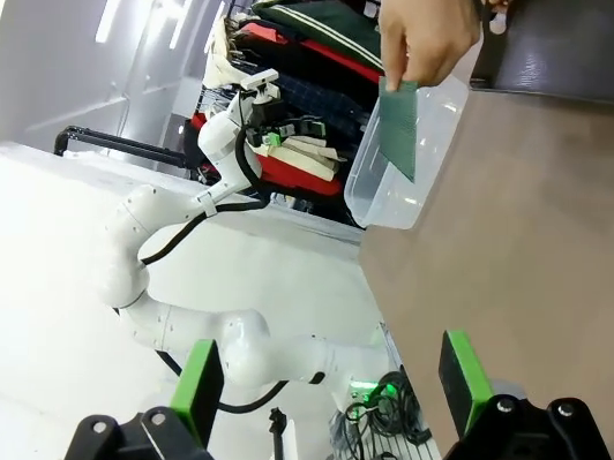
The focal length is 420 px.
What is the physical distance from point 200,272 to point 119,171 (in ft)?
2.302

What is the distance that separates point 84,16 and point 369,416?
2.919 m

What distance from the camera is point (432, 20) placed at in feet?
1.029

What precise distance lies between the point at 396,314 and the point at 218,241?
133.9 centimetres

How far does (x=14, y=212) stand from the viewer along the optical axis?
1.808 m

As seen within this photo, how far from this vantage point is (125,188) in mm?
1899

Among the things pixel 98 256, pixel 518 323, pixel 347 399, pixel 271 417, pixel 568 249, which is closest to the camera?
pixel 568 249

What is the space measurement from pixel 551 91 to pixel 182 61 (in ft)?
20.173

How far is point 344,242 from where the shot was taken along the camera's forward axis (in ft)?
7.230

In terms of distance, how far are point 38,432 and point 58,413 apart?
231 mm

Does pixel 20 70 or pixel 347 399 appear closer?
pixel 347 399

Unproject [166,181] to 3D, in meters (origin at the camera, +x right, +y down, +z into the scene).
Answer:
(-0.743, -0.255, 2.118)

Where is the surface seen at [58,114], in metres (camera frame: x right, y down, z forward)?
(-1.771, -0.811, 2.522)

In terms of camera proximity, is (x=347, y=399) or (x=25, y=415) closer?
(x=347, y=399)

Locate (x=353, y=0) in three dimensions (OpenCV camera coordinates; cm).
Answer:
(34.9, -178.4, 289.4)

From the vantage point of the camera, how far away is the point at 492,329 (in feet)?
1.512

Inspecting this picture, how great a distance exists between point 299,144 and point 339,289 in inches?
29.08

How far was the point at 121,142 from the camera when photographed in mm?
2069

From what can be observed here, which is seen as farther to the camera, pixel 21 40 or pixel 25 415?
pixel 25 415

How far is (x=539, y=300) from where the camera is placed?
39.6cm

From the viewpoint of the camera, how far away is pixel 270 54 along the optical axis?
5.648 ft

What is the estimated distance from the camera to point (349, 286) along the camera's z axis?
6.761 ft

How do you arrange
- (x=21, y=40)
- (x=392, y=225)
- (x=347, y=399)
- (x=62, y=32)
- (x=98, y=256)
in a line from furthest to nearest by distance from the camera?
(x=62, y=32) > (x=21, y=40) > (x=347, y=399) > (x=98, y=256) > (x=392, y=225)
